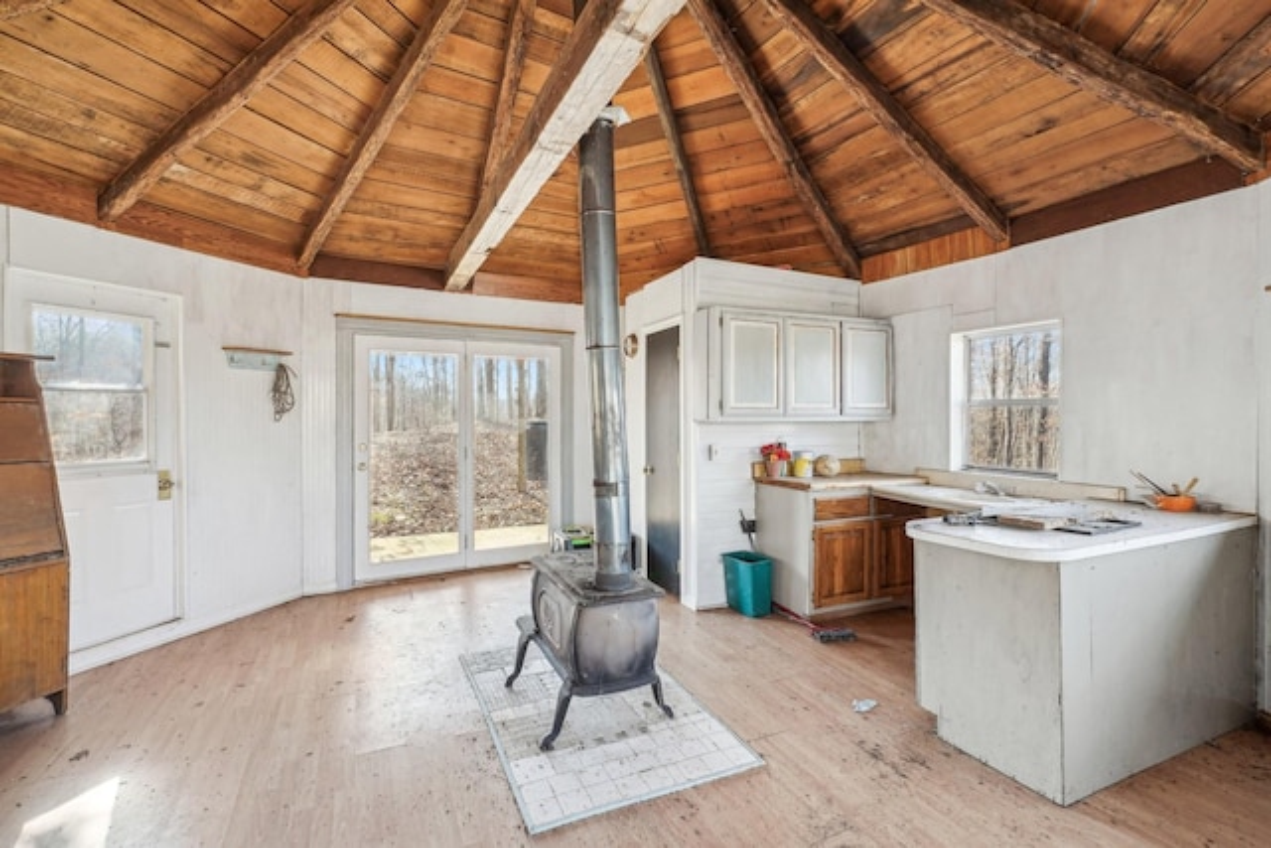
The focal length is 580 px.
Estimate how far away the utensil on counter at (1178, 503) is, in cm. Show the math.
Endpoints: (1155, 503), (1196, 503)
Physical size ≈ 20.9 cm
Size in the image = 1196 - 1155 = 41 px
Depth = focal length · physical size / size in the image = 580 · 20.9 / 41 = 295.7 cm
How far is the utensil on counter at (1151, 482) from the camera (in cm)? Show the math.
Endpoints: (1130, 470), (1166, 495)
Physical size ≈ 23.6 cm
Size in the image = √((1166 - 1130)² + (495 - 470)²) = 44 px
Depth = focal length · physical size / size in the image = 580 · 23.6 / 44 = 311.1 cm
